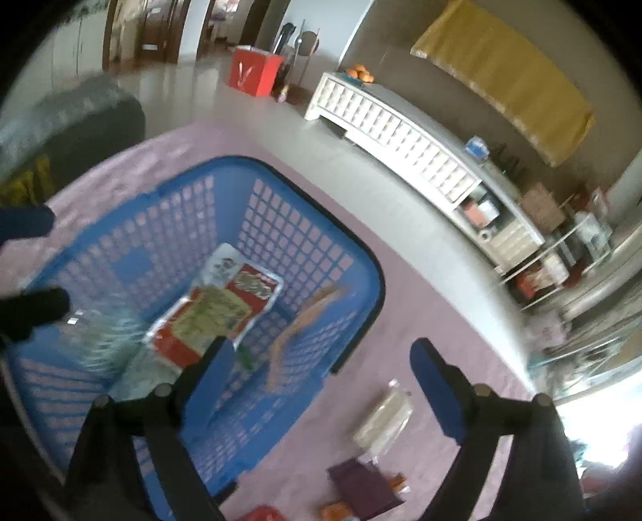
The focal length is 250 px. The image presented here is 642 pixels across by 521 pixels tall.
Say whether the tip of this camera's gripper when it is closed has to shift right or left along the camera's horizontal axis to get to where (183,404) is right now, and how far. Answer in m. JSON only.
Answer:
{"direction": "left", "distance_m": 0.046}

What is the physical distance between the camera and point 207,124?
1.312 ft

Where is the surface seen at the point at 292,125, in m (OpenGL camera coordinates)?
(-0.188, 0.939, -1.358)

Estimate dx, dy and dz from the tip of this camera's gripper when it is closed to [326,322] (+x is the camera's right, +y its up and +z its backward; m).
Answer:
(0.002, -0.005, -0.072)

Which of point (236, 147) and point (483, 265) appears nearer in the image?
point (236, 147)

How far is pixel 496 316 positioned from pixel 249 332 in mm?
1455

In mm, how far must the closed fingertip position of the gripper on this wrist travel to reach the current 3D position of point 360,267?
73

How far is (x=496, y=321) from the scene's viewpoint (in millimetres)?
1142

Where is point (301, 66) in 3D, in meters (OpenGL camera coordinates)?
(-0.164, 1.610, -1.409)

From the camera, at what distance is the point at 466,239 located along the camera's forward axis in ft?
4.592

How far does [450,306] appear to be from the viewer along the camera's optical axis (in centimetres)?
37.9

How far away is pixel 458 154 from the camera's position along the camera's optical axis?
3.597 ft

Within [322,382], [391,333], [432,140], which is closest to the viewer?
[322,382]

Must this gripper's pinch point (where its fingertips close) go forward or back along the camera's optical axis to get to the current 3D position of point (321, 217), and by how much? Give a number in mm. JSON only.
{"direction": "forward", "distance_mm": 57}

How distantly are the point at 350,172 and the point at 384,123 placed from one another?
0.383 metres

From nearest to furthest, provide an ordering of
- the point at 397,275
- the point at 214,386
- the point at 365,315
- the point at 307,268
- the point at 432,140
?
1. the point at 214,386
2. the point at 365,315
3. the point at 307,268
4. the point at 397,275
5. the point at 432,140

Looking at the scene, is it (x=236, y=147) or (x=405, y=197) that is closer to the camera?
(x=236, y=147)

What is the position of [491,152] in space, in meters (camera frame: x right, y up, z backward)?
(1.114, 0.787, -1.188)

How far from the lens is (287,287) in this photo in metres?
0.255

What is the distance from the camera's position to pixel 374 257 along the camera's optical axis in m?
0.184

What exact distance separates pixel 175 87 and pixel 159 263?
2.078 meters

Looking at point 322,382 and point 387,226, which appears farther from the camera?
point 387,226

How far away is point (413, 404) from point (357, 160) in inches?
54.86

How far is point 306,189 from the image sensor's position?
39.3 cm

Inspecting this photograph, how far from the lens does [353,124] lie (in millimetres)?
1325

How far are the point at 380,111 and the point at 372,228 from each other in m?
0.741

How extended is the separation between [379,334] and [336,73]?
1.622 metres
